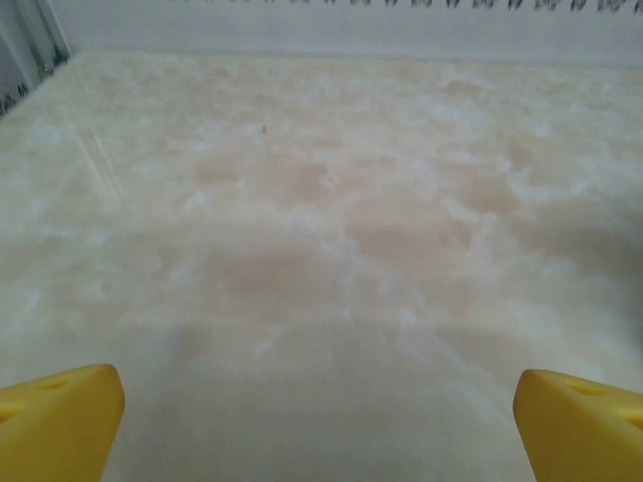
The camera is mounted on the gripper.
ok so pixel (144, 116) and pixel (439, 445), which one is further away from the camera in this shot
Pixel (144, 116)
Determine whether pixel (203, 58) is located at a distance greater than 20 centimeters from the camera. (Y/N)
Y
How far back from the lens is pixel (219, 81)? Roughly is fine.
About 35 centimeters
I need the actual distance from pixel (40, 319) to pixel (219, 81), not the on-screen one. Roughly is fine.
About 25 centimeters
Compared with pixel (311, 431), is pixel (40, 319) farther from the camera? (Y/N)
Y
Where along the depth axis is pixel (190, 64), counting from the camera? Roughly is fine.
About 37 centimeters
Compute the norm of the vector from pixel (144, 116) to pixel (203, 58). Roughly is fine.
About 11 centimeters
